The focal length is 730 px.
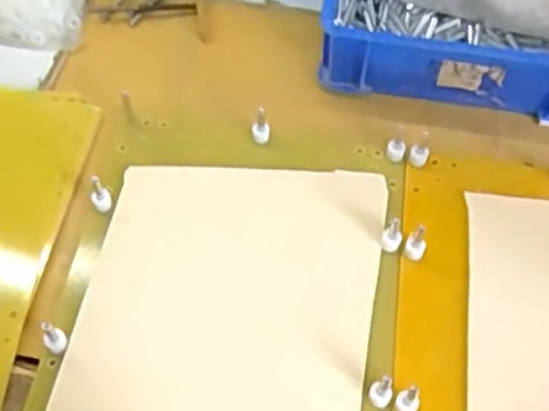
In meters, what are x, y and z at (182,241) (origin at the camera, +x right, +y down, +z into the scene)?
(-0.057, 0.022, 0.454)

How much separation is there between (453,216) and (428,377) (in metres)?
0.106

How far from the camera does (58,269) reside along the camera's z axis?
17.45 inches

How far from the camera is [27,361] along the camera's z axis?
0.412 m

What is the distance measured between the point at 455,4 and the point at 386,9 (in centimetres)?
5.0

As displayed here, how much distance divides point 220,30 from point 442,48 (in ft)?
0.548

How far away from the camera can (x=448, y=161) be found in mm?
490

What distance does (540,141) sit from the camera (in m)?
0.504

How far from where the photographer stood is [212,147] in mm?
496

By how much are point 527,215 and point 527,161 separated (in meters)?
0.047

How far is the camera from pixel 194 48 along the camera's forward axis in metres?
0.540

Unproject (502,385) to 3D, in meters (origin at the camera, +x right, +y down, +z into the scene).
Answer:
(0.124, 0.097, 0.411)

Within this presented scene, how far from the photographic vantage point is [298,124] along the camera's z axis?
50.8 cm

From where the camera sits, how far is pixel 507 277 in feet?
1.459

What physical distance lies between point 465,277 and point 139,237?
19.9 cm

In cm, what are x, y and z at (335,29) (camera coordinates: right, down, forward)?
(4.0, -11.6, 47.3)

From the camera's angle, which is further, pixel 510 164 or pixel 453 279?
pixel 510 164

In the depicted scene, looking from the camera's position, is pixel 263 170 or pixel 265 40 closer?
pixel 263 170

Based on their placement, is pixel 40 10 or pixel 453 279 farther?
pixel 40 10

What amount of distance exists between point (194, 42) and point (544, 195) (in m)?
0.269

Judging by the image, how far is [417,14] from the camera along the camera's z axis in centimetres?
51.5
